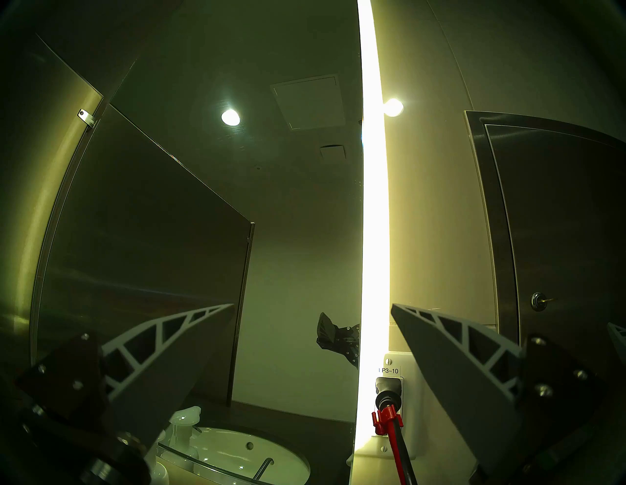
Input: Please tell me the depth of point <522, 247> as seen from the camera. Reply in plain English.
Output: The camera is 25.2 cm from point <522, 247>.
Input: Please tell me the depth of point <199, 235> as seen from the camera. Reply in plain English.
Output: The camera is 85.2 cm from point <199, 235>.
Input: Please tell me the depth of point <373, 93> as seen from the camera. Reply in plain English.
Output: The camera is 37.6 cm from point <373, 93>.
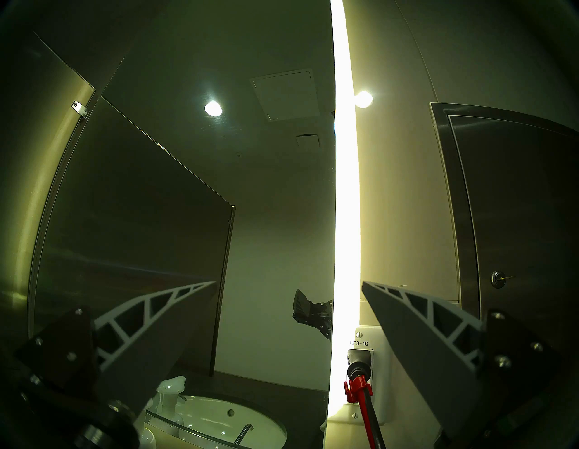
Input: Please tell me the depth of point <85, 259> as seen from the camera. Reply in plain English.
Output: The camera is 47.8 cm from point <85, 259>.
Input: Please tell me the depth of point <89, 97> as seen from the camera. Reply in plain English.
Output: The camera is 53.8 cm from point <89, 97>.
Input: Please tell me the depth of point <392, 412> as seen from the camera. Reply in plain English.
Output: The camera is 22.1 cm from point <392, 412>.
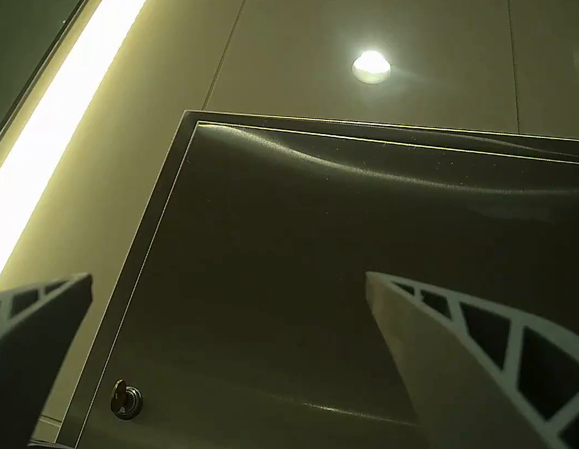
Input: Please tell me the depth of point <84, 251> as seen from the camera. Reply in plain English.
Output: The camera is 46.7 cm from point <84, 251>.
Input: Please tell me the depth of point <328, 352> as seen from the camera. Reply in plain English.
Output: The camera is 38.2 cm from point <328, 352>.
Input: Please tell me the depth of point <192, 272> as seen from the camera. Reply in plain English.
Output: The camera is 41.8 cm from point <192, 272>.
